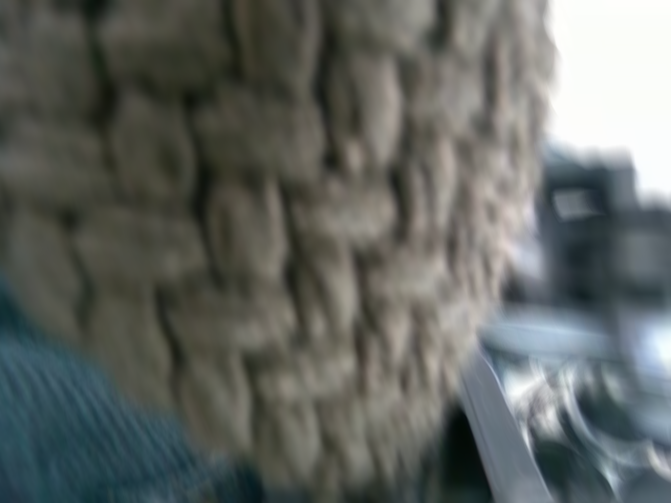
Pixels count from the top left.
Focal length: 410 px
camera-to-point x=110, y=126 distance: 5.0 cm
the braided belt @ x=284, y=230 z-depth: 5.2 cm
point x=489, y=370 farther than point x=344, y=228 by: 2.0 cm
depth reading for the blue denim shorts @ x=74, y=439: 7.4 cm
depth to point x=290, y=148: 5.0 cm
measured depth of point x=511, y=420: 6.7 cm
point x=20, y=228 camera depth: 5.3 cm
